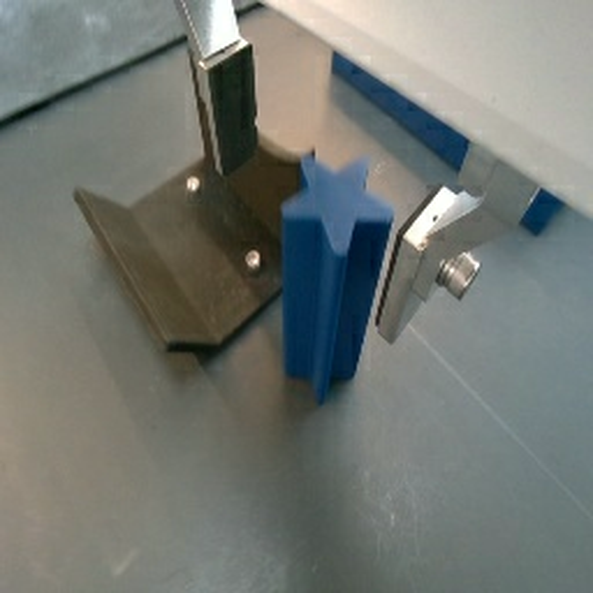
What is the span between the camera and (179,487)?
18.9 cm

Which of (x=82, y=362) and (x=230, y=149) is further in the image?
(x=82, y=362)

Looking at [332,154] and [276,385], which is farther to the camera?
[332,154]

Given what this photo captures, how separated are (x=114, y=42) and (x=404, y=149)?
299 mm

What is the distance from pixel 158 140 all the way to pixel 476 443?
11.85 inches

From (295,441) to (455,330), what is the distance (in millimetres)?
117

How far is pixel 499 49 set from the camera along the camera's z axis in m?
0.065

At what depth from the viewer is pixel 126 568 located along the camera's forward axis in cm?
17.2

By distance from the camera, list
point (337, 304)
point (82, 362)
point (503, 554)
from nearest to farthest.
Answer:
point (337, 304) → point (503, 554) → point (82, 362)

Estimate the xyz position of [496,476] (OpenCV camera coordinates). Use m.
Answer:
(0.111, 0.072, 0.191)

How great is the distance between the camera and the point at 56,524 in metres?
0.181

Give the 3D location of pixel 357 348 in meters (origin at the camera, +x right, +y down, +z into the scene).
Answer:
(0.037, 0.022, 0.198)

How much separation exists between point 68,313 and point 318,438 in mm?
174

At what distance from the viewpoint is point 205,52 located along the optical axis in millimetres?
132

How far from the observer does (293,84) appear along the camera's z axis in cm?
36.0

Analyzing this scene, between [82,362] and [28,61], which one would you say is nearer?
[82,362]

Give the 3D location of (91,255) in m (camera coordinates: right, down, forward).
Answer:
(-0.143, -0.022, 0.260)

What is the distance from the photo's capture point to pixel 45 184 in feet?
0.966

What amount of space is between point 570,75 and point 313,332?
5.27 inches

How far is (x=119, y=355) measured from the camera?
0.224m

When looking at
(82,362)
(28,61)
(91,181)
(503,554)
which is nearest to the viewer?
(503,554)

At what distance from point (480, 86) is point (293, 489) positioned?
0.164 metres

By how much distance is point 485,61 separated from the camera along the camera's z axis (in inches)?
2.66
